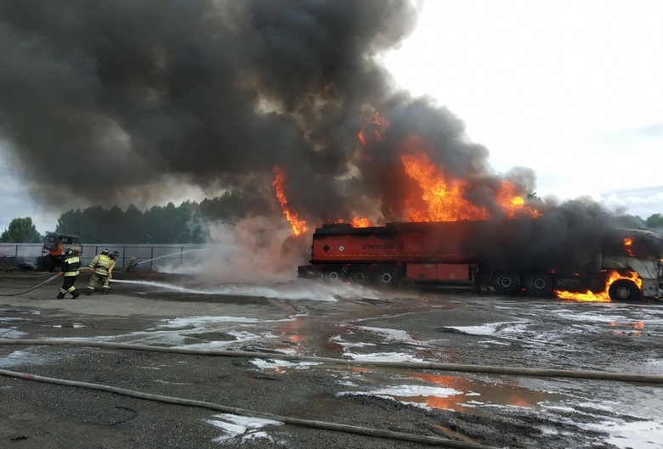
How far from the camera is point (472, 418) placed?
10.8ft

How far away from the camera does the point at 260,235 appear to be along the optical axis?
2456 cm

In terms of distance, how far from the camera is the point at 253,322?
26.0ft

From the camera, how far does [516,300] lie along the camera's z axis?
13.7 meters

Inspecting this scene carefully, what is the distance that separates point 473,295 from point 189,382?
13.1 meters

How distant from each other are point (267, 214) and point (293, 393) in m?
21.0

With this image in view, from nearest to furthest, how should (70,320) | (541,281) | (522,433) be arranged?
(522,433), (70,320), (541,281)

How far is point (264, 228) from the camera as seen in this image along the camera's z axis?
24578mm

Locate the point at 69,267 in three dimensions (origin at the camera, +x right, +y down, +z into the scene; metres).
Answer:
(-6.82, 1.13, 11.11)

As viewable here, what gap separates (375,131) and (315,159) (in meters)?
3.75

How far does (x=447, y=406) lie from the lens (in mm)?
3588

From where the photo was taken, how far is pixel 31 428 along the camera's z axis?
3012 mm

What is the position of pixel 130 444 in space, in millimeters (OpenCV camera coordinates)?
(-1306, 1430, 2775)

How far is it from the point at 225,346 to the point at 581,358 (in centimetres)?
462

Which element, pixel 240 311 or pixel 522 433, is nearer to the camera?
pixel 522 433

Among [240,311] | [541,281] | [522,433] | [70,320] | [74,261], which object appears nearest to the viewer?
[522,433]

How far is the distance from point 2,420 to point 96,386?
76cm

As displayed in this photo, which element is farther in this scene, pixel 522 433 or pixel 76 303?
pixel 76 303

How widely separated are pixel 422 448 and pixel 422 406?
860mm

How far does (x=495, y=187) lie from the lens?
17188 mm

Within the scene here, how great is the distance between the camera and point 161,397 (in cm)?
357

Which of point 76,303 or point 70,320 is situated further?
point 76,303

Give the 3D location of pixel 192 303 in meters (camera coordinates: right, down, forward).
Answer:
(-3.48, 1.98, 10.70)
